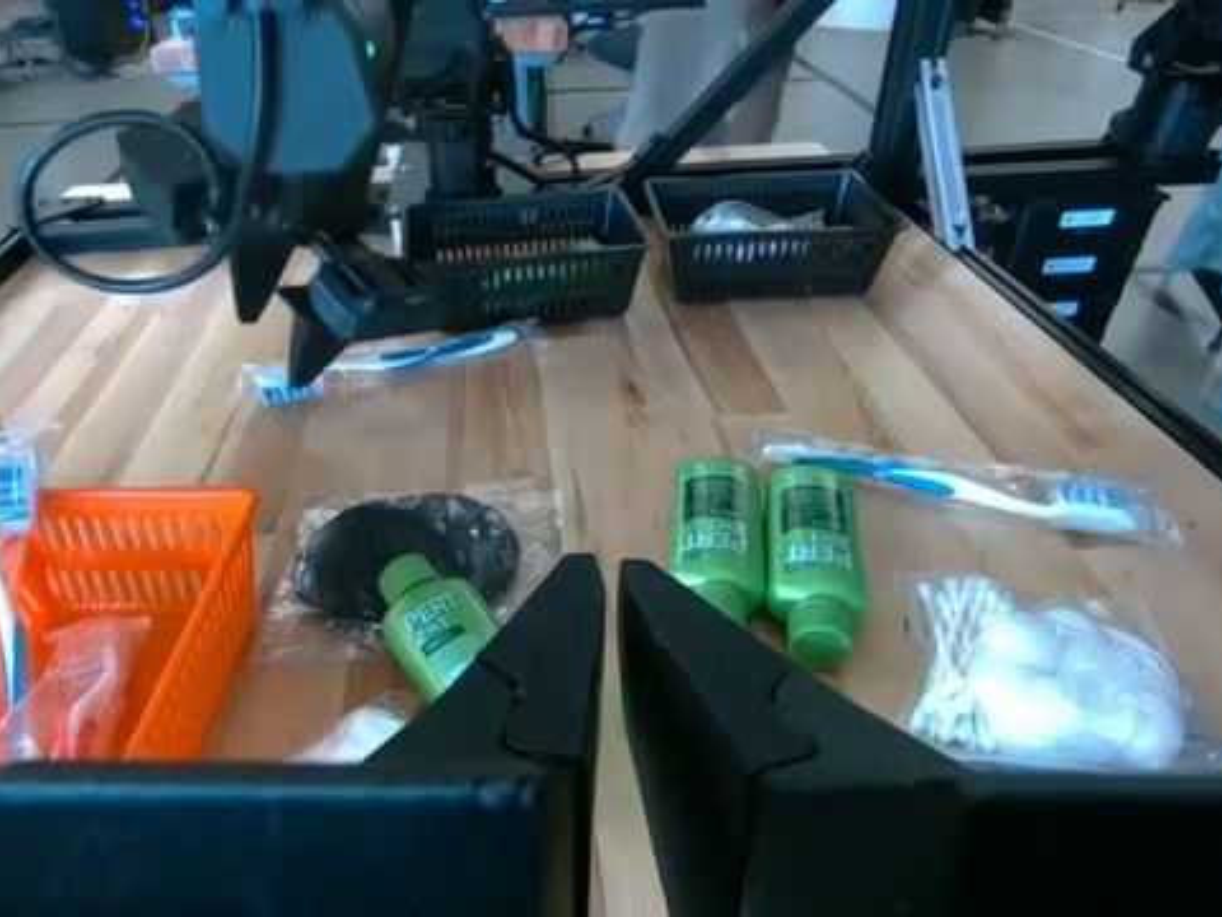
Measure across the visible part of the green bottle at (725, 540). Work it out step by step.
Real span ~ 3.6 cm
Edges: (673, 540), (759, 540)
Span in the image = 759 - 673 = 86 px
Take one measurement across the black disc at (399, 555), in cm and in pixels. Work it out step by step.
Real span ~ 9.7 cm
Edges: (295, 572), (517, 538)
Span in the image = sqrt((517 - 295)**2 + (572 - 538)**2) = 225 px
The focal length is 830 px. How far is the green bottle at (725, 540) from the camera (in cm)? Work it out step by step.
Depth = focal length * real span / span in the image = 830 * 3.6 / 86 = 34.7 cm
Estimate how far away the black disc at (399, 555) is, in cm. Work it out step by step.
Depth = focal length * real span / span in the image = 830 * 9.7 / 225 = 35.8 cm
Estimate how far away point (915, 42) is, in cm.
62.5
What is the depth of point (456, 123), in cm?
63.6
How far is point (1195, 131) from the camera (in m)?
0.673
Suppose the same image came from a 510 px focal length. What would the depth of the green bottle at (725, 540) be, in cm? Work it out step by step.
Depth = focal length * real span / span in the image = 510 * 3.6 / 86 = 21.3 cm
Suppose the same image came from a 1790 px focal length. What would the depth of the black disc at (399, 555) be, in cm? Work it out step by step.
Depth = focal length * real span / span in the image = 1790 * 9.7 / 225 = 77.2 cm
